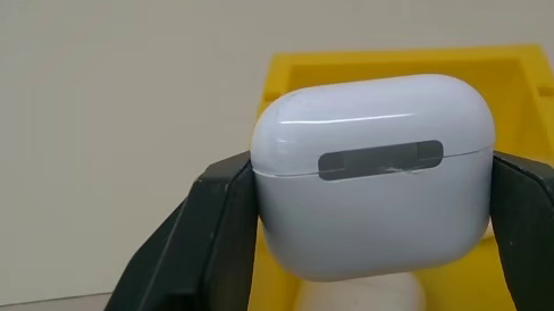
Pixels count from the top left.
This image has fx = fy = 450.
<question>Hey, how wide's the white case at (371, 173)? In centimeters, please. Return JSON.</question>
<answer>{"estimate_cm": 4.7}</answer>
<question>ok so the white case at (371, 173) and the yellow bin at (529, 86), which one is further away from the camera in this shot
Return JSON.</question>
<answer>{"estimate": "yellow bin"}</answer>
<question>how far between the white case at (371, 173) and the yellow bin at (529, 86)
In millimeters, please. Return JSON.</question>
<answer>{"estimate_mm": 109}</answer>
